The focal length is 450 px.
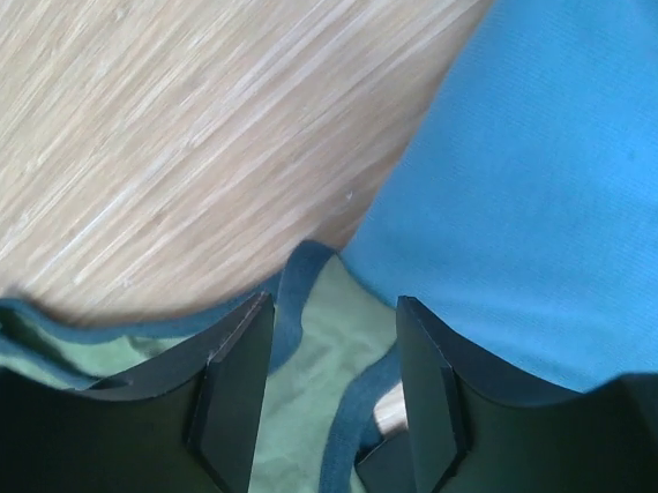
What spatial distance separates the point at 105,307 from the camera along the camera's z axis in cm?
28.2

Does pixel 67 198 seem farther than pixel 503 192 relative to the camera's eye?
Yes

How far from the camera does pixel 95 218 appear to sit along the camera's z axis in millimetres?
268

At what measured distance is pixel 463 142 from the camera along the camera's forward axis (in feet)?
0.594

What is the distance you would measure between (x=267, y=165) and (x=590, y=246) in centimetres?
15.0

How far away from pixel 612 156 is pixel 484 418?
0.149 metres

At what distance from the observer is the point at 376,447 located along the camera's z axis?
0.248 m

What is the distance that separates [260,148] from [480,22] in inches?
4.48

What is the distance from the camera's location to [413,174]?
19.2 centimetres

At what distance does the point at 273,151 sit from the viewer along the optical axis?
225 mm

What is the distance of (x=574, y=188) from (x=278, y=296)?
14.3 cm

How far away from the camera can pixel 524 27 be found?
165 mm

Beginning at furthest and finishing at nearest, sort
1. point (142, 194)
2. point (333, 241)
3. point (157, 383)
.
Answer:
point (142, 194), point (333, 241), point (157, 383)

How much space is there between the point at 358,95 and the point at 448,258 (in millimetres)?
84

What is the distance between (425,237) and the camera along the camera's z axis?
0.642ft

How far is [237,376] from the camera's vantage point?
0.334 ft

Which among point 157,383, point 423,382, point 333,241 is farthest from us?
point 333,241

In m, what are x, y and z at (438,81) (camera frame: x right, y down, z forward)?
(0.047, -0.072, 0.195)

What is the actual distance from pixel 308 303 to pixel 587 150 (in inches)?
5.50

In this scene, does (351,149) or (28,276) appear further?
(28,276)

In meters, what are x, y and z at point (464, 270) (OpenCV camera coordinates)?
(0.059, 0.010, 0.194)

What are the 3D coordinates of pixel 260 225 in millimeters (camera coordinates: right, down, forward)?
(-36, -11, 237)

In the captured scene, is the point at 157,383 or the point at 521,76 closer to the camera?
the point at 157,383
